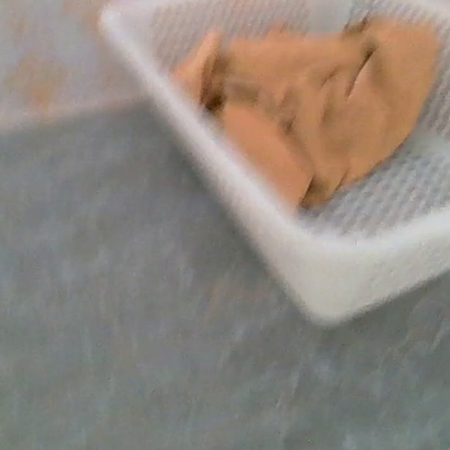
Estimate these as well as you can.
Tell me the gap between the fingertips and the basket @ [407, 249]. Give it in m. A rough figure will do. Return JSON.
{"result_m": 0.13}

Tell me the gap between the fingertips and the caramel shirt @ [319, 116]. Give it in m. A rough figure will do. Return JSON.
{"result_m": 0.30}

